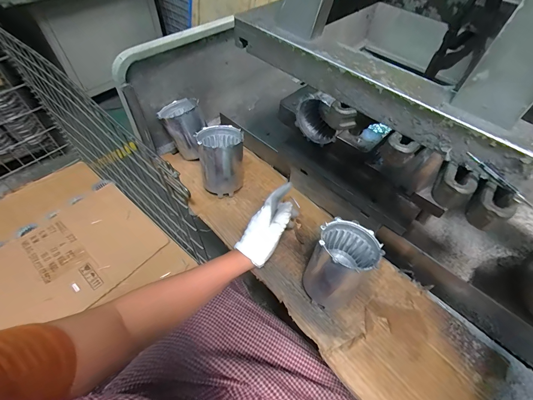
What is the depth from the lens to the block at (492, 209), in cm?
26.0
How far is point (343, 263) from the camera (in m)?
0.407
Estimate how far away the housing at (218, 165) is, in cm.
58.7
